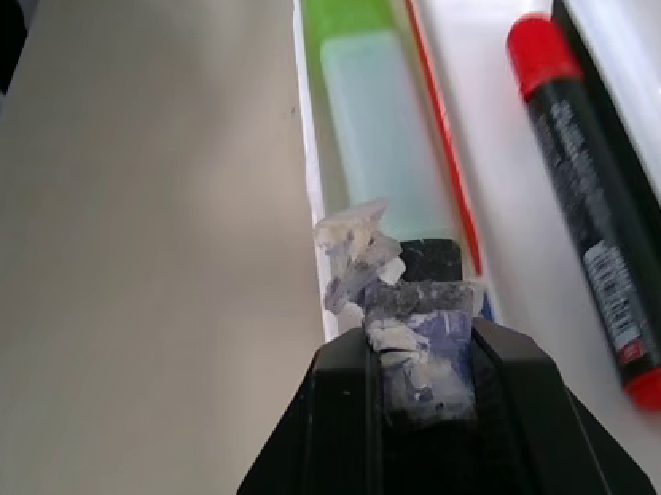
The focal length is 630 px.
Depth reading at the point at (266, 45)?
22 cm

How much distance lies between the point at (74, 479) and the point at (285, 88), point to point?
13 cm

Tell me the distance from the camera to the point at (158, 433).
15 cm

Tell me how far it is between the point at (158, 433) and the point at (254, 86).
11 cm

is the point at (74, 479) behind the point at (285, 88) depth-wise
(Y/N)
N

